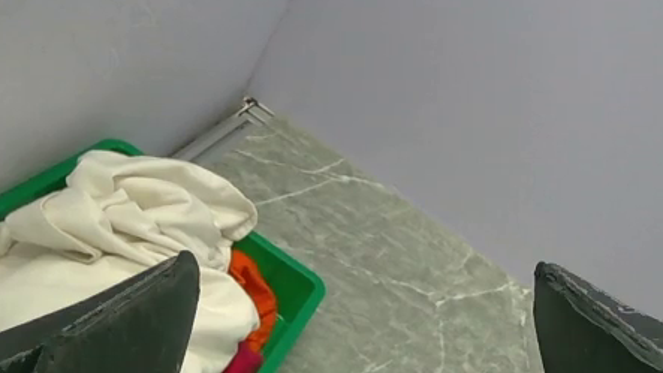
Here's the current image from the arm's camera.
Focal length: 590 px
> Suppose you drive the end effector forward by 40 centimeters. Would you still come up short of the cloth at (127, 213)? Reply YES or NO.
NO.
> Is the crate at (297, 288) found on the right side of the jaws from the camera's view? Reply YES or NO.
NO.
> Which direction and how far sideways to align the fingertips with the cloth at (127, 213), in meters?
Left: 0.181 meters.
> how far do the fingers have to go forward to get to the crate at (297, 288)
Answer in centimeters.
20.6 centimeters.
